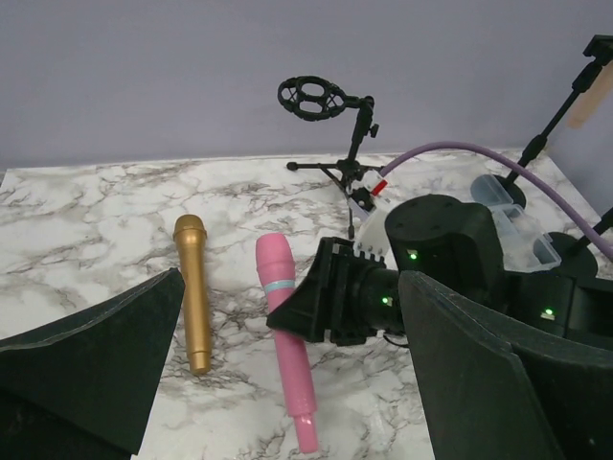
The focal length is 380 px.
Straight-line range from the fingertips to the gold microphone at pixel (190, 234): 43.0 cm.
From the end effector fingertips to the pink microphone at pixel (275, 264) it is 28.2 cm.
